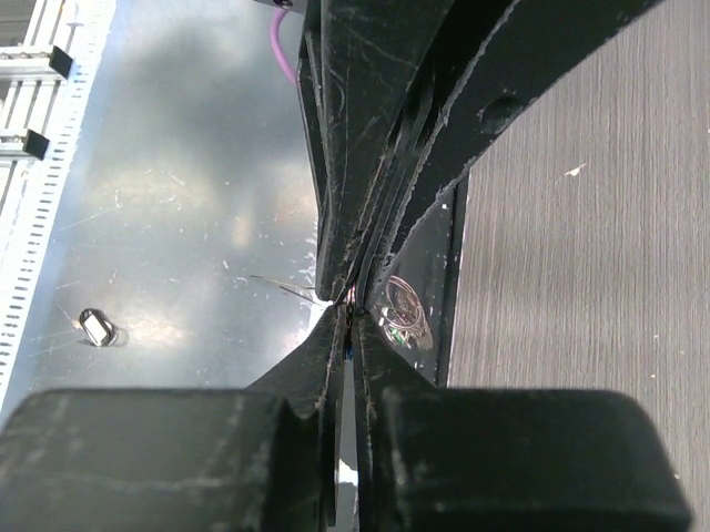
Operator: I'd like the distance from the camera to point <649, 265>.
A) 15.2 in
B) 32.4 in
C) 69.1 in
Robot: A) 15.2 in
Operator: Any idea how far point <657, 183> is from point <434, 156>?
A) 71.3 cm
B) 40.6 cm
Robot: B) 40.6 cm
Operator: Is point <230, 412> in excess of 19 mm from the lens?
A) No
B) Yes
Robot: B) Yes
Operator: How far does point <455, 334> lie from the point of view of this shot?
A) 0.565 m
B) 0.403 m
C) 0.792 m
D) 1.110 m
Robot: B) 0.403 m
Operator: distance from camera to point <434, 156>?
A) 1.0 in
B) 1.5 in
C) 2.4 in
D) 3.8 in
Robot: D) 3.8 in
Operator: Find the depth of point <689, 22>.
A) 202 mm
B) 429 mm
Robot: B) 429 mm
